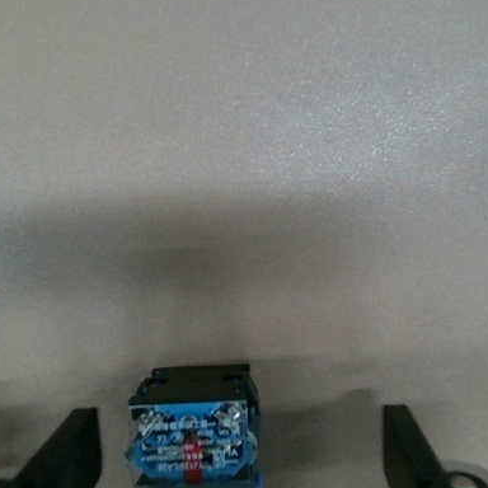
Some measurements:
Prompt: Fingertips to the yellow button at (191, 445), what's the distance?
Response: ~2.9 centimetres

